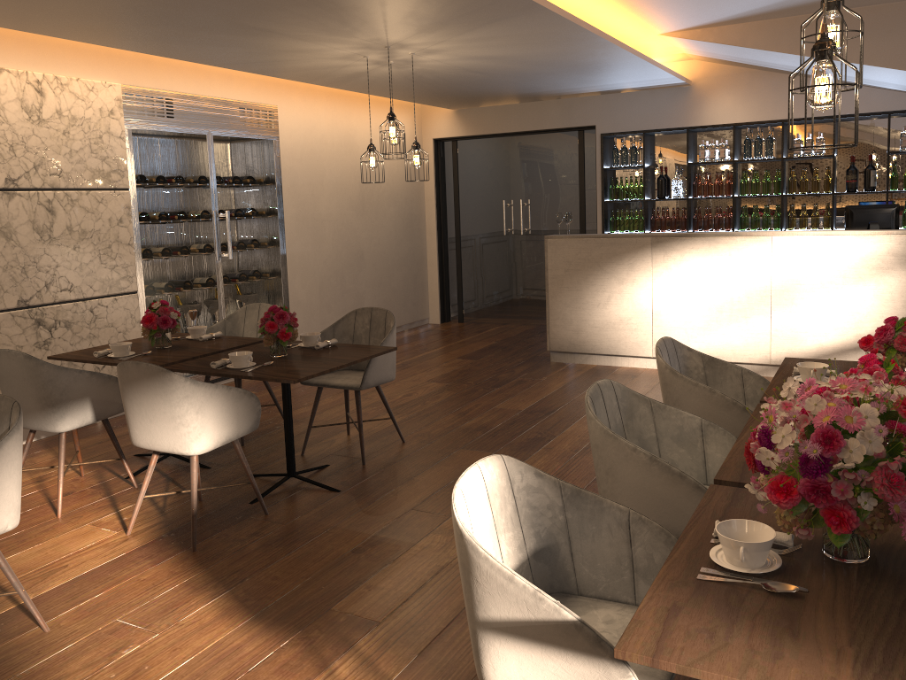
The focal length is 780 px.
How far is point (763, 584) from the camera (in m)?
1.589
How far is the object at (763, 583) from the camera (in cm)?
162.4
